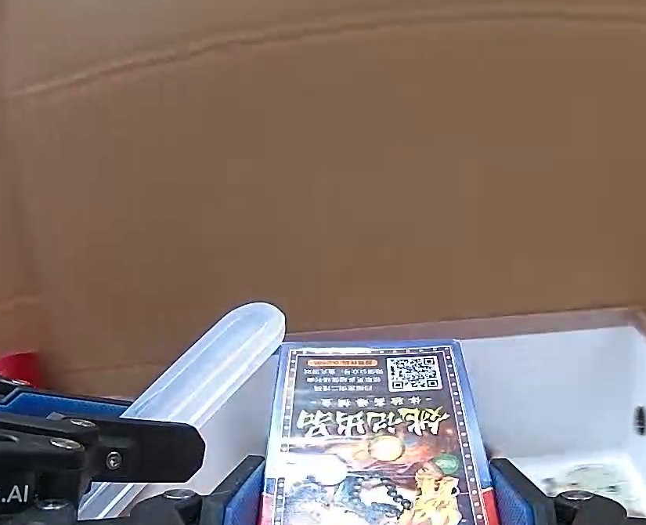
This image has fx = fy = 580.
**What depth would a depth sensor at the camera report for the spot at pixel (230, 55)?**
Maybe 366 millimeters.

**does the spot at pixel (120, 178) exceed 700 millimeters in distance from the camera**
no

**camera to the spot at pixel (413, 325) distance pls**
The camera is 397 millimeters from the spot at pixel (413, 325).

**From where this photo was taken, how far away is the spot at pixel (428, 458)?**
Close to 129 millimeters.

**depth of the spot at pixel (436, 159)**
Somewhere near 369 millimeters.

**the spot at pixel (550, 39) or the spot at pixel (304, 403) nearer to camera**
The closer one is the spot at pixel (304, 403).

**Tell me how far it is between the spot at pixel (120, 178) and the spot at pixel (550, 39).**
It comes to 305 millimeters.

